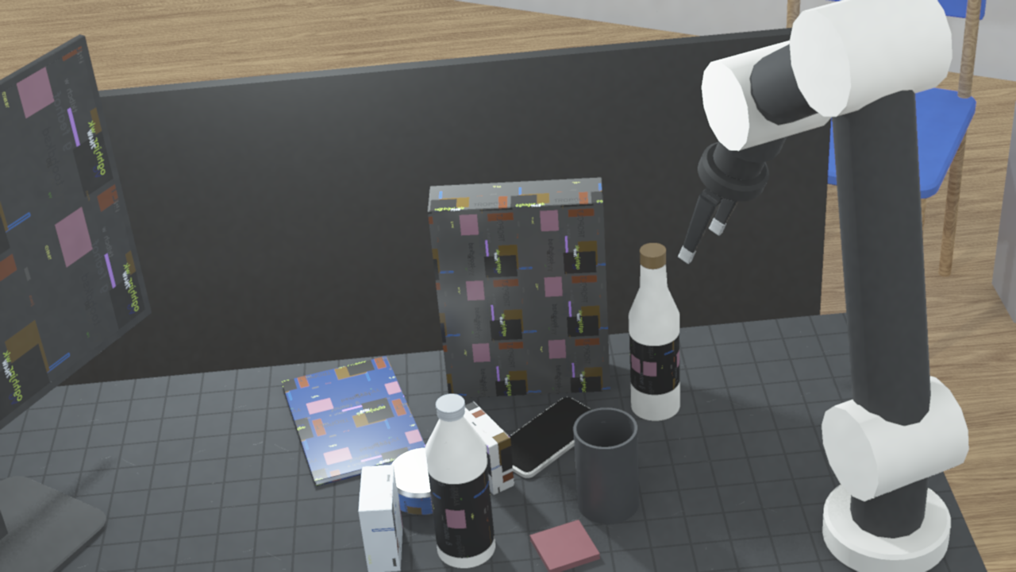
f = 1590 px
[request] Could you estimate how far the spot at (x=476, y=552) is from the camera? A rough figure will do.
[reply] Around 1.8 m.
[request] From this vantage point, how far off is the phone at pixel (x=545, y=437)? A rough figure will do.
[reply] I'd estimate 1.9 m.
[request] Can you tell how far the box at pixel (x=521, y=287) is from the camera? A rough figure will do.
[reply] 1.9 m or so.
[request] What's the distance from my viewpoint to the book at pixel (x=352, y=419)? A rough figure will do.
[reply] About 2.0 m from the camera.
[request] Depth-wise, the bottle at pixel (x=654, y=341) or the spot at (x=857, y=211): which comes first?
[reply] The spot at (x=857, y=211) is nearer the lens.
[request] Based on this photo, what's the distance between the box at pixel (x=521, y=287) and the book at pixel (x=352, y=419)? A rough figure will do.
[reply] Estimated: 0.3 m.
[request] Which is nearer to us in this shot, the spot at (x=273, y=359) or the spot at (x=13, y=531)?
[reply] The nearer one is the spot at (x=13, y=531).
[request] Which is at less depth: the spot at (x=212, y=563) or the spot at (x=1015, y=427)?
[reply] The spot at (x=212, y=563) is nearer the lens.
